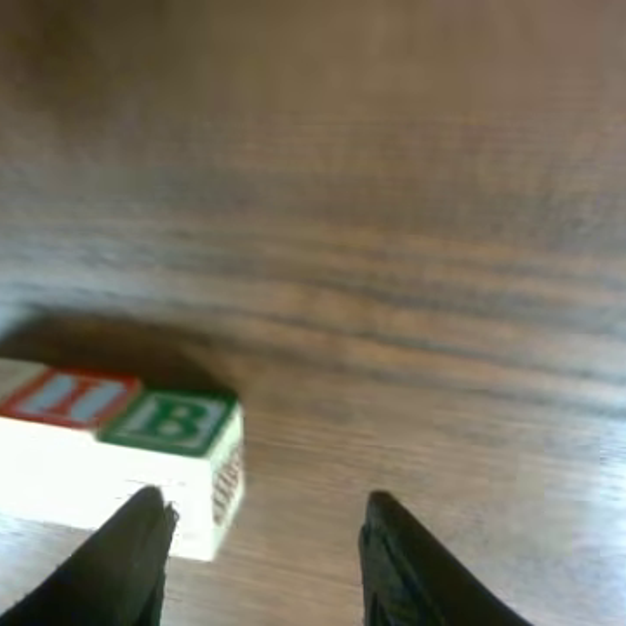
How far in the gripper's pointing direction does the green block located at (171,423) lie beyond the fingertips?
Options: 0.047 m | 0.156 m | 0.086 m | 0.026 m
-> 0.047 m
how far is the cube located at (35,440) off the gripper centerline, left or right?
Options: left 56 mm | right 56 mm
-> left 56 mm
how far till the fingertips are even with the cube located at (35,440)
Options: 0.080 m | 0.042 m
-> 0.042 m
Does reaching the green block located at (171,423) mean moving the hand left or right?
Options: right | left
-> left
